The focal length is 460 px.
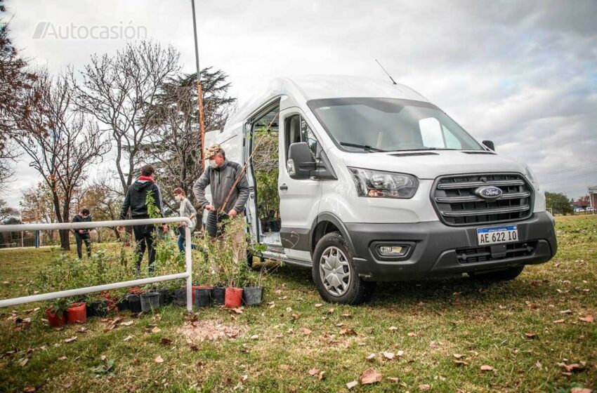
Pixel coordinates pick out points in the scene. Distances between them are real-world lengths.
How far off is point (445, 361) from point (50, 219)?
4097 centimetres

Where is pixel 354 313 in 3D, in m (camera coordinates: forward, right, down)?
(4.89, 0.59, 1.24)

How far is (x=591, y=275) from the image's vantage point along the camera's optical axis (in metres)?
6.07

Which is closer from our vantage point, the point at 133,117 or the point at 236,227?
the point at 236,227

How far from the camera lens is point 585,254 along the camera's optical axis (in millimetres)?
7902

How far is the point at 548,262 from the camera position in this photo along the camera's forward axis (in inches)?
287

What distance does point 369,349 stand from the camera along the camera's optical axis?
12.7ft

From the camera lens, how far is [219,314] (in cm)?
521

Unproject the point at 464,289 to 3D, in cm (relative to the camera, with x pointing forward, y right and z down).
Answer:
(578, 208, 117)

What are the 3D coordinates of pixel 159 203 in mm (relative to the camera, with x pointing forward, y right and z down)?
(8109, -2449, 130)

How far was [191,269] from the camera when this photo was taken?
5.44 metres

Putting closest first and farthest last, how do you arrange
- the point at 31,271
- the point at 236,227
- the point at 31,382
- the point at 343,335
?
the point at 31,382 → the point at 343,335 → the point at 236,227 → the point at 31,271

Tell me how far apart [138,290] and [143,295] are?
297 mm

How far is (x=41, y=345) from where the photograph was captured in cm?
443

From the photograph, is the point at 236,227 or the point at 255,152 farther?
the point at 255,152

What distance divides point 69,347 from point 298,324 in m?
2.15

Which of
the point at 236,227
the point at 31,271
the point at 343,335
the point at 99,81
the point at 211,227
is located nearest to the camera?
the point at 343,335

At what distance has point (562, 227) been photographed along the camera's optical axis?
15.4 m

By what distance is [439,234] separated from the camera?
4516 millimetres

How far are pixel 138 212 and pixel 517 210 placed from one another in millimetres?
6123

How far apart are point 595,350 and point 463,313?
144 centimetres

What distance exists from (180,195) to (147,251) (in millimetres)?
3846
